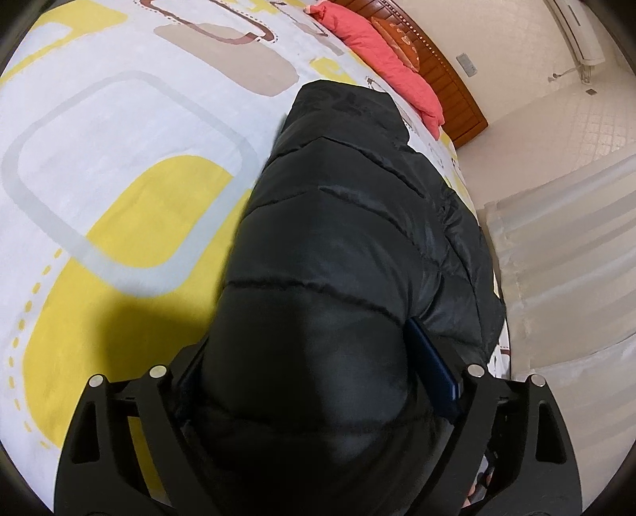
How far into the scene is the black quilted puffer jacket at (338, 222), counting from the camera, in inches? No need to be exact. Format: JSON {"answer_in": 4}
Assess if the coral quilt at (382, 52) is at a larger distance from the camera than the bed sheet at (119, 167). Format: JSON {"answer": true}
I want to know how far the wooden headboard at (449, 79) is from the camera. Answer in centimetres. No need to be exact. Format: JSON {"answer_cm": 108}
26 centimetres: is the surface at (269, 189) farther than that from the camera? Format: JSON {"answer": false}
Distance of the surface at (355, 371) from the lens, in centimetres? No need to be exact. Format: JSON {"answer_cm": 7}
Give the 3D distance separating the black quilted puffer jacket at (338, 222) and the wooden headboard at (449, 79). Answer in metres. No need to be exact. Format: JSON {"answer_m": 1.70}
